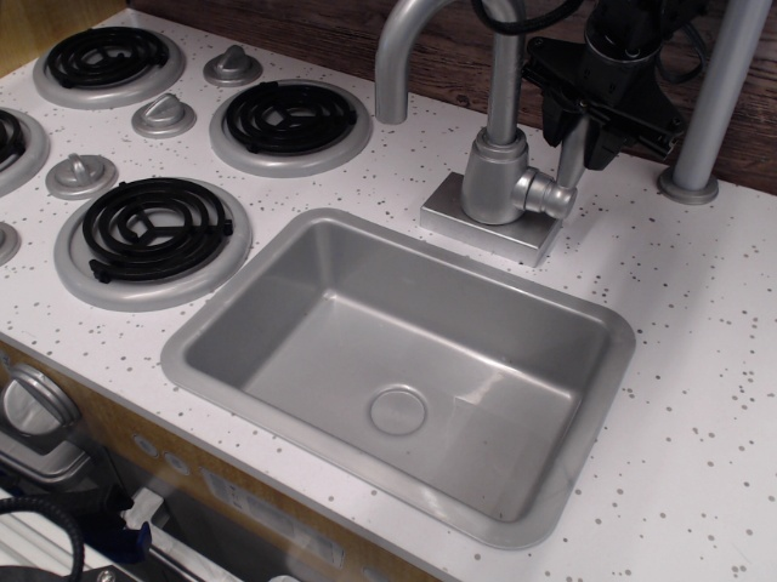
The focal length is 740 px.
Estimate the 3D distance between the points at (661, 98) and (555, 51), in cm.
6.6
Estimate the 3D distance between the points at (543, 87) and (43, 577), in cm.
36.7
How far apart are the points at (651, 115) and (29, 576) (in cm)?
37.0
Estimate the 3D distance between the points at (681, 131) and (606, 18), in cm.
7.9
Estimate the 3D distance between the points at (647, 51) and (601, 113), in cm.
6.4
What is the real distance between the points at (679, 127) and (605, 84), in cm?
4.8
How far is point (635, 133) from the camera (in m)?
0.43
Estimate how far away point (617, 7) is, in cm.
36.2
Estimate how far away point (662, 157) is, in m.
0.43
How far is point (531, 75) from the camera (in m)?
0.45
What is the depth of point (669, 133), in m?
0.41
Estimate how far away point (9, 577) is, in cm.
25.5
